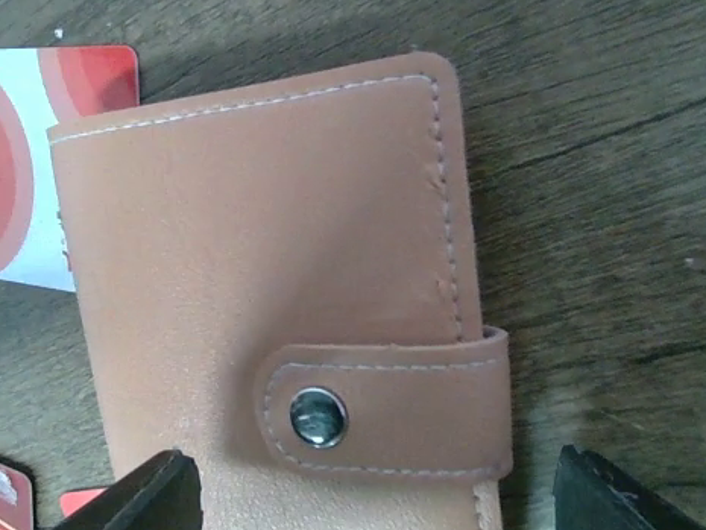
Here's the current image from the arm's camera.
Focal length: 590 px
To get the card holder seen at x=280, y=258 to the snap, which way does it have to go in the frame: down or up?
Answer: down
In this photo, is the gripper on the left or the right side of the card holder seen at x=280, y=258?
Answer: right
